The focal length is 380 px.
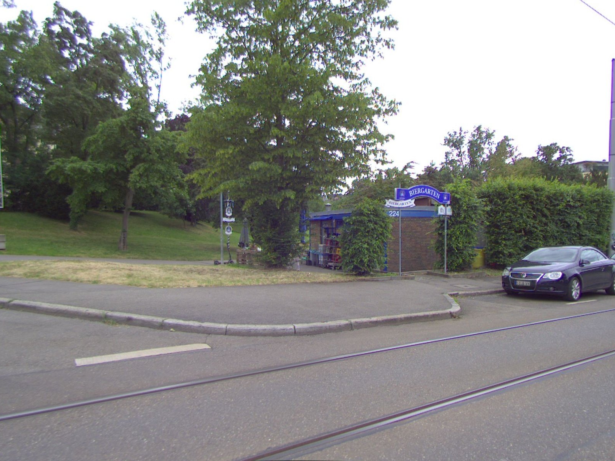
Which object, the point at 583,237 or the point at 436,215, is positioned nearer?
the point at 436,215

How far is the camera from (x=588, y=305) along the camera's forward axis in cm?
857

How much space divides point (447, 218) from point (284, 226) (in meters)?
6.02

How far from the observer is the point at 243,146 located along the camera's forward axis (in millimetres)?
12603

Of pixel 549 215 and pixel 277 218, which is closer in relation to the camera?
pixel 277 218

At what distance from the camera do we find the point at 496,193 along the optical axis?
15915mm

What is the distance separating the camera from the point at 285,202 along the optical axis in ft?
39.2

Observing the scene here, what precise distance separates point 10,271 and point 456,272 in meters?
13.2

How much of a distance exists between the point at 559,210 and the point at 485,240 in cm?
447

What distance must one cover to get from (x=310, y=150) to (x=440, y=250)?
5858 millimetres

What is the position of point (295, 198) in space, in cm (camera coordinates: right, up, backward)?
(-48, 121, -1461)

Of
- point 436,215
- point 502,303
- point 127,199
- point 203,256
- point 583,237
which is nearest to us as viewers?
point 502,303

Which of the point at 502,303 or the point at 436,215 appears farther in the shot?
the point at 436,215

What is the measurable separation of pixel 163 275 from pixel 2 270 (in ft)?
12.5

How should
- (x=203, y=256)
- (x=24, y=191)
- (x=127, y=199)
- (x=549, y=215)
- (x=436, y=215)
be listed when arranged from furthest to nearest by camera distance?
(x=24, y=191) > (x=203, y=256) > (x=127, y=199) > (x=549, y=215) > (x=436, y=215)

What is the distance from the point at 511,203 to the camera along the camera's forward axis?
598 inches

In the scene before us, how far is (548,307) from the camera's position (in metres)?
8.23

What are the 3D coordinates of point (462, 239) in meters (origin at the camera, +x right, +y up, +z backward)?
(5.65, -0.32, -13.87)

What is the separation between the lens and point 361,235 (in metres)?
11.6

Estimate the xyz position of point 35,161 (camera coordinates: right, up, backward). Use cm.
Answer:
(-1895, 458, -2605)

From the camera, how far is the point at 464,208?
13.8 meters

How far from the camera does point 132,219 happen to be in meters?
36.6

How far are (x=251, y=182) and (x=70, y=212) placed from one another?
19085 mm
